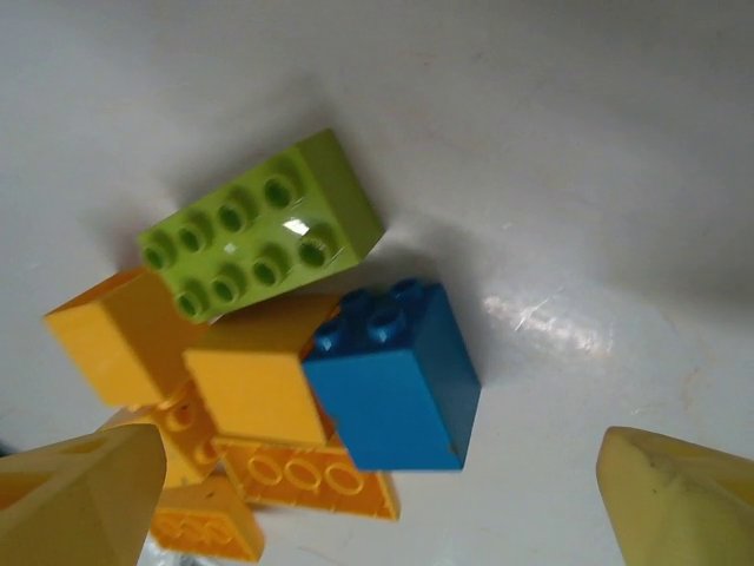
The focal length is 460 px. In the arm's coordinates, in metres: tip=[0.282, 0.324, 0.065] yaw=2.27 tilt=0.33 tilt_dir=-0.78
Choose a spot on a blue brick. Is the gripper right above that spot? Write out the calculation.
Blue brick: pixel (395, 377)
Going straight down, the gripper lands at: (405, 391)
Gap right in the picture ~ -0.002 m
Gap up in the picture ~ 0.003 m
Picture right, in the arm's axes = (cos(yaw), sin(yaw)) = (cos(2.27), sin(2.27)) = (-0.644, 0.765)
Picture up, in the arm's axes = (-sin(yaw), cos(yaw)) = (-0.765, -0.644)
Move = gap right * picture right + gap up * picture up = -0.002 * (-0.644, 0.765) + 0.003 * (-0.765, -0.644) = (-0.001, -0.003) m
Target = tip + move = (0.282, 0.324) + (-0.001, -0.003) = (0.281, 0.321) m
Length of the move = sqrt((-0.001)**2 + (-0.003)**2) = 0.003 m
Lined up (within 0.02 m)? 0.003 < 0.02, so yes
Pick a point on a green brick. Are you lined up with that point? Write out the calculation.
Green brick: pixel (260, 230)
Going straight down, the gripper lands at: (405, 391)
Gap right in the picture ~ -0.041 m
Gap up in the picture ~ 0.031 m
Picture right, in the arm's axes = (cos(yaw), sin(yaw)) = (cos(2.27), sin(2.27)) = (-0.644, 0.765)
Picture up, in the arm's axes = (-sin(yaw), cos(yaw)) = (-0.765, -0.644)
Move = gap right * picture right + gap up * picture up = -0.041 * (-0.644, 0.765) + 0.031 * (-0.765, -0.644) = (0.003, -0.051) m
Target = tip + move = (0.282, 0.324) + (0.003, -0.051) = (0.285, 0.273) m
Length of the move = sqrt(0.003**2 + (-0.051)**2) = 0.051 m
Lined up (within 0.02 m)? 0.051 >= 0.02, so no
